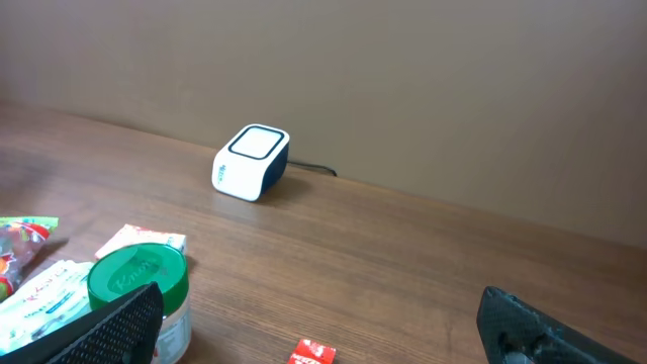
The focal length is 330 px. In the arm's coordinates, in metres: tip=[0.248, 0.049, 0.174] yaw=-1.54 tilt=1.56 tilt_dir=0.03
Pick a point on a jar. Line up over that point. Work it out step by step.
Jar: at (131, 265)
Going straight down, the gripper lands: below the image
Gap right in the image ≈ -0.127 m
Gap up in the image ≈ 0.123 m
Image right, in the arm's axes = (cos(yaw), sin(yaw)) = (cos(-1.54), sin(-1.54)) = (0.031, -1.000)
Image up, in the arm's axes = (-sin(yaw), cos(yaw)) = (1.000, 0.031)
Move = gap right · image right + gap up · image up = -0.127 · (0.031, -1.000) + 0.123 · (1.000, 0.031) = (0.119, 0.131) m
New position = tip + move = (0.248, 0.049) + (0.119, 0.131) = (0.367, 0.180) m
Distance to move = √(0.119² + 0.131²) = 0.177 m
Lined up before moving (within 0.02 m)? 0.177 ≥ 0.02, so no
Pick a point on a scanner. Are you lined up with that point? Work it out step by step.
Scanner: at (251, 161)
Going straight down, the gripper lands: below the image
Gap right in the image ≈ -0.093 m
Gap up in the image ≈ 0.405 m
Image right, in the arm's axes = (cos(yaw), sin(yaw)) = (cos(-1.54), sin(-1.54)) = (0.031, -1.000)
Image up, in the arm's axes = (-sin(yaw), cos(yaw)) = (1.000, 0.031)
Move = gap right · image right + gap up · image up = -0.093 · (0.031, -1.000) + 0.405 · (1.000, 0.031) = (0.402, 0.106) m
New position = tip + move = (0.248, 0.049) + (0.402, 0.106) = (0.650, 0.155) m
Distance to move = √(0.402² + 0.106²) = 0.416 m
Lined up (within 0.02 m)? 0.416 ≥ 0.02, so no
